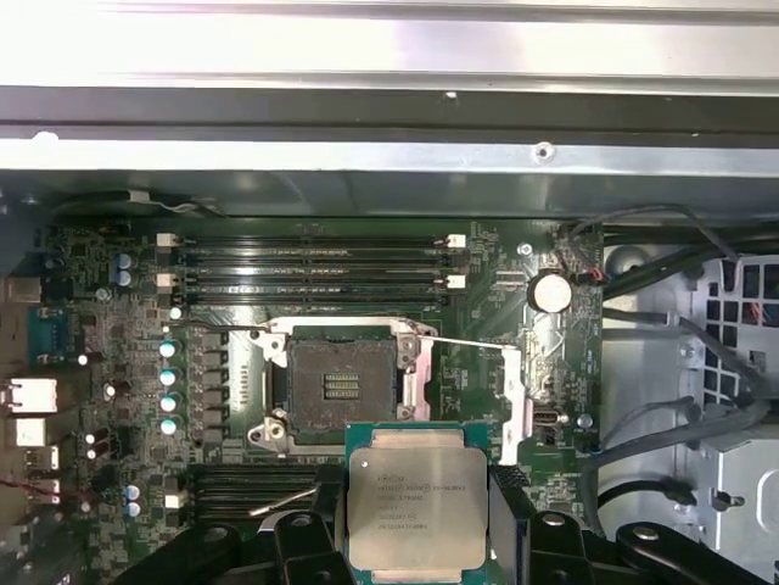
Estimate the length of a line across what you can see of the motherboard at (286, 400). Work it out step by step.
Real size ≈ 28.4 cm
Edge pixels: (60, 400), (598, 400)
Size in pixels = 598 - 60 = 538 px
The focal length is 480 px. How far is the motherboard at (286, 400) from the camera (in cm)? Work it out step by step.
Distance from the camera = focal length × real size / size in pixels = 480 × 28.4 / 538 = 25.3 cm
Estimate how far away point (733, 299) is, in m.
0.25
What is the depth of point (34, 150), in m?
0.11
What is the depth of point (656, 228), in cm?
28.0
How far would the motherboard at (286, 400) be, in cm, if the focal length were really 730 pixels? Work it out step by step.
Distance from the camera = focal length × real size / size in pixels = 730 × 28.4 / 538 = 38.5 cm
